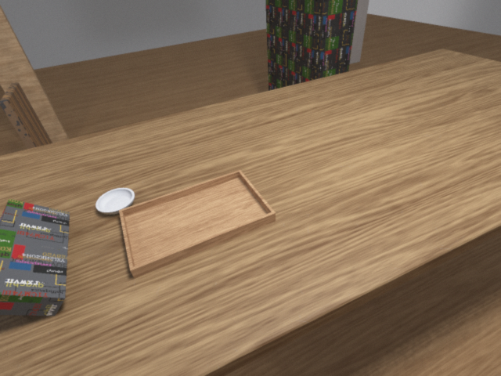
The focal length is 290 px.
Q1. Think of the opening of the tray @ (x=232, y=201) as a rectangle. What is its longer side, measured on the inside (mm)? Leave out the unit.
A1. 219

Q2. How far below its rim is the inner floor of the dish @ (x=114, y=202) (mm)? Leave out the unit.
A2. 11

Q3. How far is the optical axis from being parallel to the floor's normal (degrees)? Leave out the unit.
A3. 51

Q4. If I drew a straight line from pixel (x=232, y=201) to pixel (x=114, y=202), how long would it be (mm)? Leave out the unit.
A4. 222

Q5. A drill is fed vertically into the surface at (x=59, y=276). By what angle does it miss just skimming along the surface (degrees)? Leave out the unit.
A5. 47

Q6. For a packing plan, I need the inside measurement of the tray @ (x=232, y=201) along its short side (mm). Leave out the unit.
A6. 130

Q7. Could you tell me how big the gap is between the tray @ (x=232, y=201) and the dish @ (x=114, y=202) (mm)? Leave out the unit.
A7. 6

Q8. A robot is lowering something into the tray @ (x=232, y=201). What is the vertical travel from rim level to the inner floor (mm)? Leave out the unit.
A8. 14

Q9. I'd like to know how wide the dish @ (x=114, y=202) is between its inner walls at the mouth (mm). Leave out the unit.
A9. 60

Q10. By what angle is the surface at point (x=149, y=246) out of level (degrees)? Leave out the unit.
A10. 0

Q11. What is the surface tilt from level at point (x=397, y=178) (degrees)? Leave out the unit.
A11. 0

